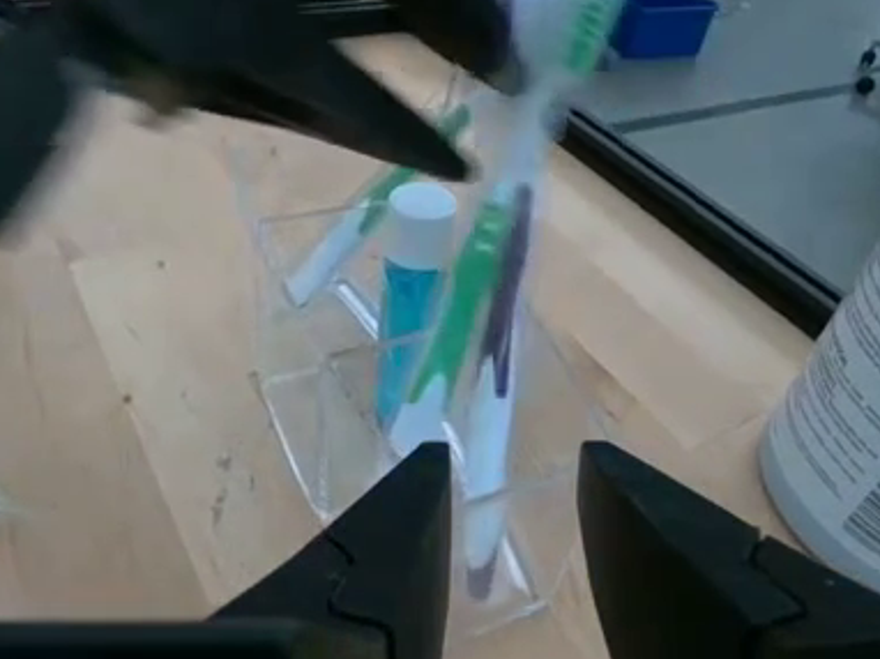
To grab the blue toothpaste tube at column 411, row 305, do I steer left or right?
I'm going with left.
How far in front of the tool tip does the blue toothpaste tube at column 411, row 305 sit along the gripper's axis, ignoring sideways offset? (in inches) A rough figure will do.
Roughly 5 in ahead of the tips.
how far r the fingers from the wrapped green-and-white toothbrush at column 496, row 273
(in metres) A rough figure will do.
Estimated at 0.09 m.
